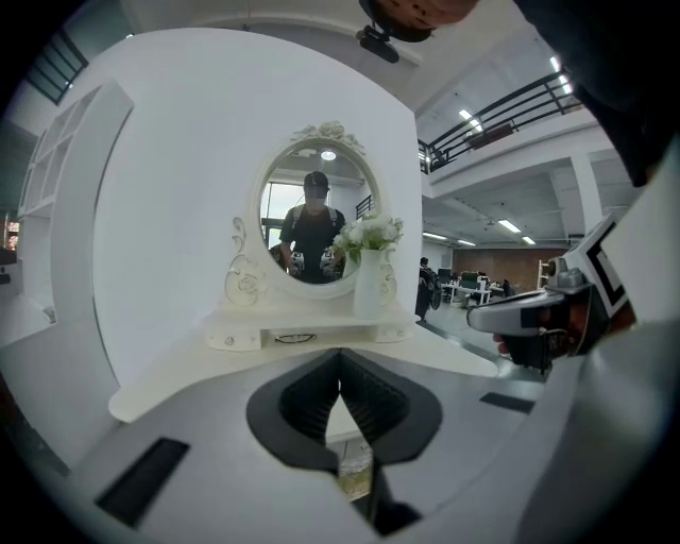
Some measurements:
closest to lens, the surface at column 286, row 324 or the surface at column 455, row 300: surface at column 286, row 324
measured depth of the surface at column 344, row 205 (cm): 59.0
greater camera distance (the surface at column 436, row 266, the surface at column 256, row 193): surface at column 436, row 266
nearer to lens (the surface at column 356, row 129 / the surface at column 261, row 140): surface at column 261, row 140
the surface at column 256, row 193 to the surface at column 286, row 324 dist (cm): 43.4
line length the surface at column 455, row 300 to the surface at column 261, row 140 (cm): 630.7
